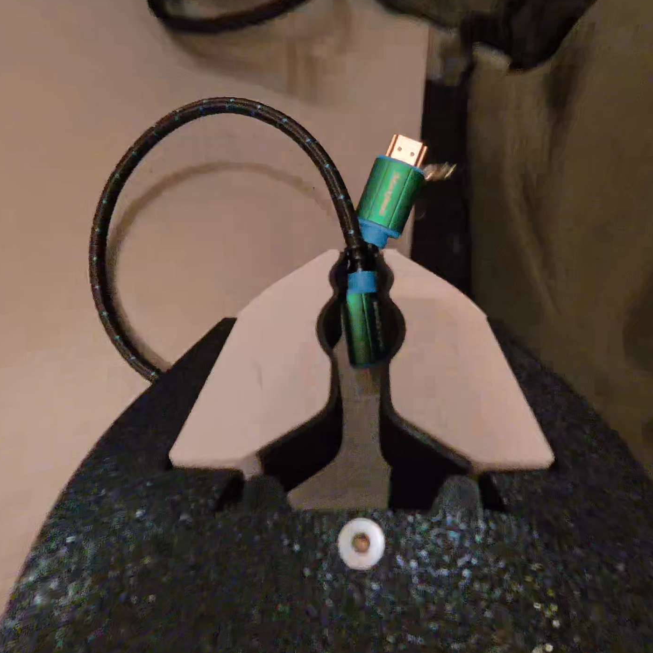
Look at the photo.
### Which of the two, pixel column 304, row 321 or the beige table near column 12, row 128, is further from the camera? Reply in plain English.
The beige table near column 12, row 128, by depth.

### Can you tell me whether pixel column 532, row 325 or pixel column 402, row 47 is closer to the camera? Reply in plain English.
I'd say pixel column 532, row 325.

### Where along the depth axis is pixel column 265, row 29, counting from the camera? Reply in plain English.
Depth: 23.4 cm.

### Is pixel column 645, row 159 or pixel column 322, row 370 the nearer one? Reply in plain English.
Pixel column 322, row 370 is nearer the lens.

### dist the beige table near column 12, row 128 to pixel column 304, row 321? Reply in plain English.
It comes to 20.8 cm.

